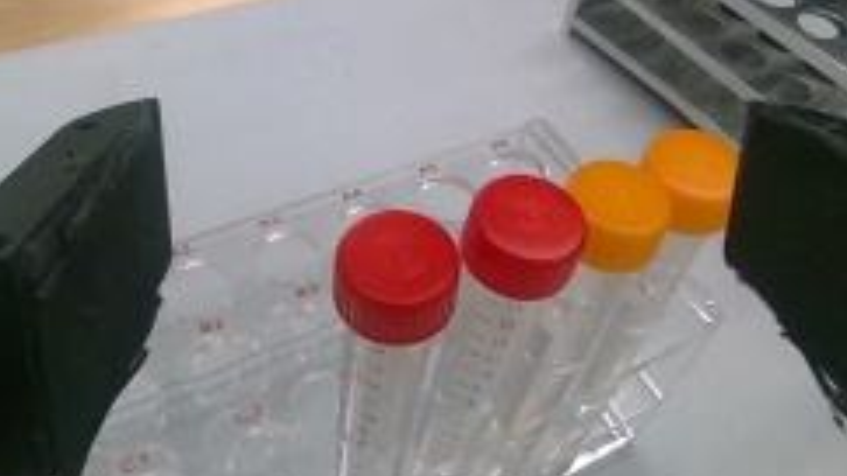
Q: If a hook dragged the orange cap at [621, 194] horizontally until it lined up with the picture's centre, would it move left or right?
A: left
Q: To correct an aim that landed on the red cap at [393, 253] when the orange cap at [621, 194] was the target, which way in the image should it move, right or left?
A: right
